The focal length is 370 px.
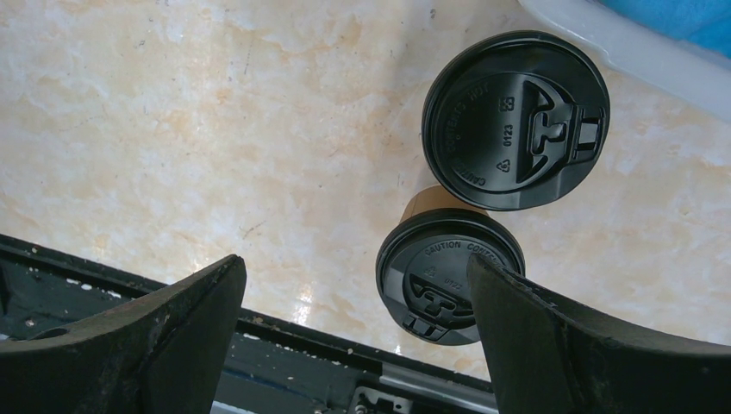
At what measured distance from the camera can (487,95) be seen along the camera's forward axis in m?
0.174

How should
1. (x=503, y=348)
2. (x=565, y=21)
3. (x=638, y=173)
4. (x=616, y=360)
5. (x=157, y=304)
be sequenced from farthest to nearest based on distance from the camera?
1. (x=638, y=173)
2. (x=565, y=21)
3. (x=503, y=348)
4. (x=157, y=304)
5. (x=616, y=360)

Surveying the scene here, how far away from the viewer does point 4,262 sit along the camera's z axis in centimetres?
40.2

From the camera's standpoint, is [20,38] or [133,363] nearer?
[133,363]

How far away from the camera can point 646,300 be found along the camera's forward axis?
0.315m

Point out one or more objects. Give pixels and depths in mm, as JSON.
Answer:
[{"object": "glossy black lid", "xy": [448, 289], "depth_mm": 221}, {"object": "pale marbled counter", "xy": [215, 129], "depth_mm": 307}]

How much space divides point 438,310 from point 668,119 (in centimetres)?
20.9

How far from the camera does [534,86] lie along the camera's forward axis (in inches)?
6.60

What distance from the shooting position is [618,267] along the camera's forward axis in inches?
12.08

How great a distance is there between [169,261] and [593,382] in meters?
0.387

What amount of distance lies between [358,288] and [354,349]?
0.079 metres

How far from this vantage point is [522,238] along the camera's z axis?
1.009 ft

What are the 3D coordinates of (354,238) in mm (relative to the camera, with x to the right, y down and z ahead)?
(-10, 26, 330)

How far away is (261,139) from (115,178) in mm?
153

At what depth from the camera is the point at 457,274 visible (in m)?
0.216

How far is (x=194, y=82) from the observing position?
11.52 inches

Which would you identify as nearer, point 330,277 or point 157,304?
point 157,304

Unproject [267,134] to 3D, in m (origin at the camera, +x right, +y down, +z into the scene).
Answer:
(-0.080, -0.061, 0.301)
